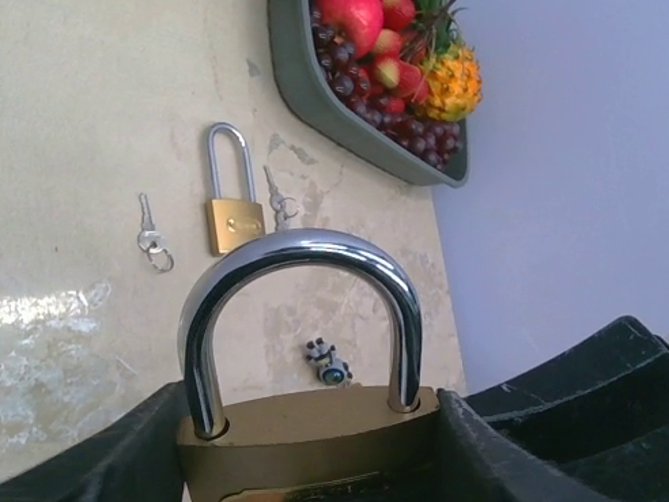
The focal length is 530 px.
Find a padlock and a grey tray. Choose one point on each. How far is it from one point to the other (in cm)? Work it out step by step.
Padlock: at (254, 456), depth ≈ 12.4 cm
Grey tray: at (306, 93), depth ≈ 50.2 cm
Difference across the image ≈ 24.1 cm
Depth difference = 50.2 - 12.4 = 37.8 cm
Distance = √(difference across the image² + depth difference²) = √(24.1² + 37.8²) = 44.8 cm
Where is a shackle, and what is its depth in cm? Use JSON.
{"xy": [302, 246], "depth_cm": 10.9}
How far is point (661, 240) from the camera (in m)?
0.66
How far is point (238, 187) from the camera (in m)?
0.47
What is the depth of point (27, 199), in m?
0.32
